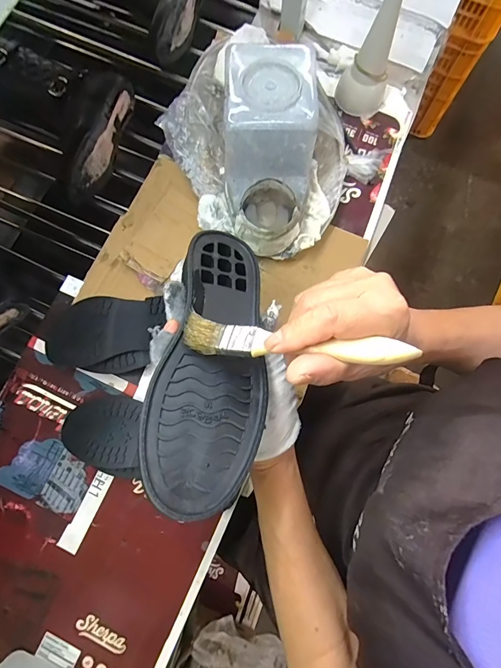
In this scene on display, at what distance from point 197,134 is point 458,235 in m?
1.222

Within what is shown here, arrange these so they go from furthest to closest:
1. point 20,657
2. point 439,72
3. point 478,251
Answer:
point 478,251 > point 439,72 > point 20,657

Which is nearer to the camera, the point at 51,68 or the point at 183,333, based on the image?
the point at 183,333

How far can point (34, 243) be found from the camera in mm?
840

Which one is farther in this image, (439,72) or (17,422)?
(439,72)

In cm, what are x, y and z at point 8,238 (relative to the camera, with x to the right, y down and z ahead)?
(-53.2, -21.0, 79.1)

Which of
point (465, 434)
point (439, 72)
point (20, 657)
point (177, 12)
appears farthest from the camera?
point (439, 72)

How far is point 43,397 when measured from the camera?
1.509ft

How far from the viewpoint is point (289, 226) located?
422mm

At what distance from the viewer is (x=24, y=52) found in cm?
58.5

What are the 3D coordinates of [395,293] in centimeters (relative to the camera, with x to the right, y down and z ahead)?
(8.6, -2.4, 21.4)

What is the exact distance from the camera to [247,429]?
0.239 metres

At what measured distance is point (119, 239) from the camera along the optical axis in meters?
0.486

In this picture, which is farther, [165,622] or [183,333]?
[165,622]

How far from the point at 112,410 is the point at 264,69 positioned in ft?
1.363

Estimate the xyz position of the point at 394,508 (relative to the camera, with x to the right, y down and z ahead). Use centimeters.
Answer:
(8.4, 10.1, 20.9)

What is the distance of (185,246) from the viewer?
0.476 m

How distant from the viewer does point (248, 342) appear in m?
0.230

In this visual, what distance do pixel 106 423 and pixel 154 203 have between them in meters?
0.298

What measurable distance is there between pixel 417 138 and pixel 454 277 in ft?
1.927

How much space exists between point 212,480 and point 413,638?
0.136 m

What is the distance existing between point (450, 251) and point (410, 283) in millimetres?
219

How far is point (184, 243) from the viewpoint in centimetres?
47.7
